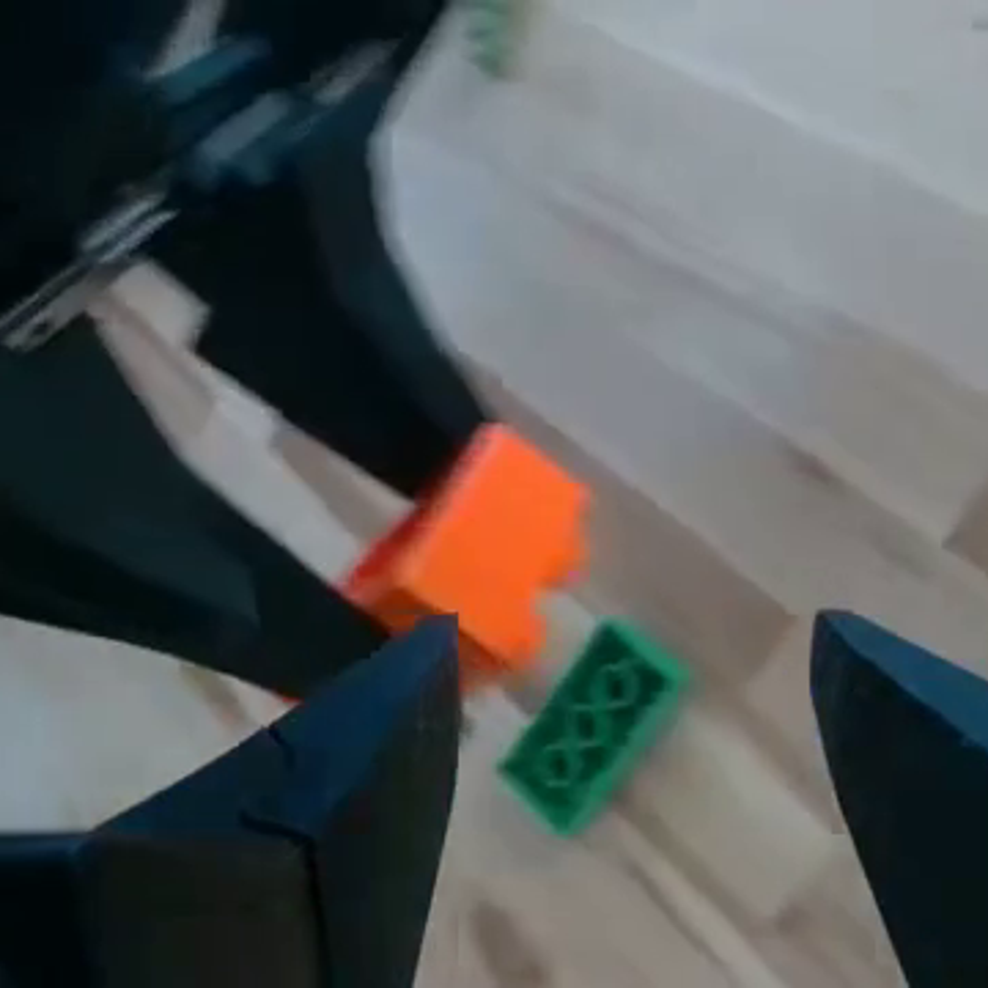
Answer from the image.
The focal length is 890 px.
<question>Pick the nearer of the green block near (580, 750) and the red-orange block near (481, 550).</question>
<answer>red-orange block</answer>
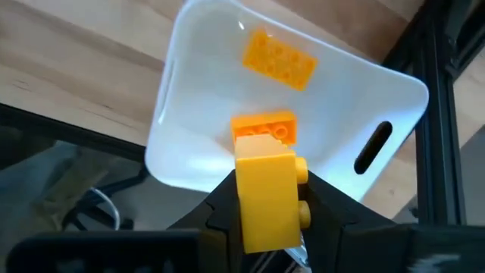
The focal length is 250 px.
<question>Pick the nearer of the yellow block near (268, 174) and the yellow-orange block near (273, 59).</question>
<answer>yellow block</answer>
